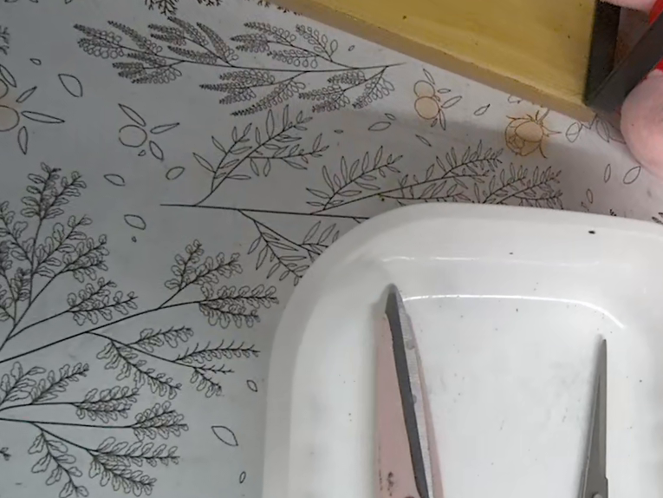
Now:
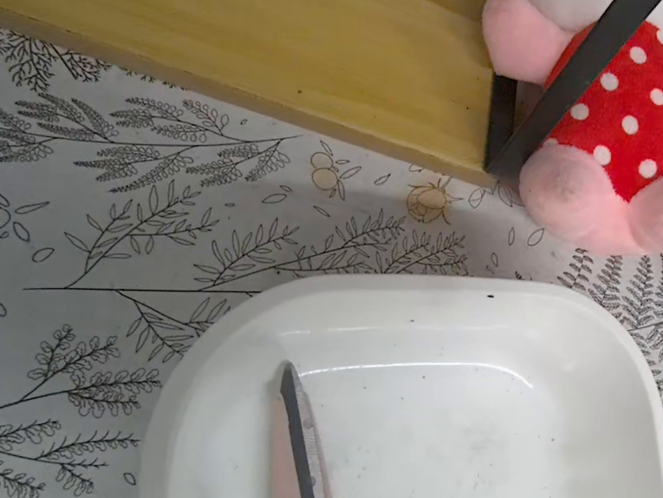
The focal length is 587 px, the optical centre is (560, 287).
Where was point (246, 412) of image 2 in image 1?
[354, 331]
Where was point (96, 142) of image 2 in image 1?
[219, 66]
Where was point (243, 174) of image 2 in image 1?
[350, 101]
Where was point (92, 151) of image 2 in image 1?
[215, 74]
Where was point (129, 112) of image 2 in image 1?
[247, 36]
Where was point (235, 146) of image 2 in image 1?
[343, 72]
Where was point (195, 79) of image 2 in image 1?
[307, 4]
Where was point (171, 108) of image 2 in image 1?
[285, 32]
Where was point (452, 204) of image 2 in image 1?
[550, 137]
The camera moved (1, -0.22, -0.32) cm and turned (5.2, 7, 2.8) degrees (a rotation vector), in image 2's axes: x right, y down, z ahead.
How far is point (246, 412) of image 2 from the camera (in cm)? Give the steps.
In image 1: (354, 331)
Lens distortion: small, but non-square pixels can throw off triangulation
Estimated depth: about 21.2 cm
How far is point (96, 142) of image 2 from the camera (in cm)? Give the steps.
In image 1: (219, 66)
Lens distortion: small, but non-square pixels can throw off triangulation
Estimated depth: about 21.5 cm
